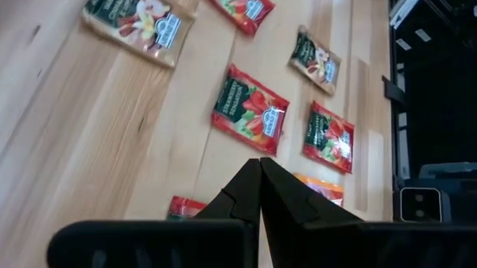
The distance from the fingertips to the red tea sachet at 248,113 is 13.8 cm.
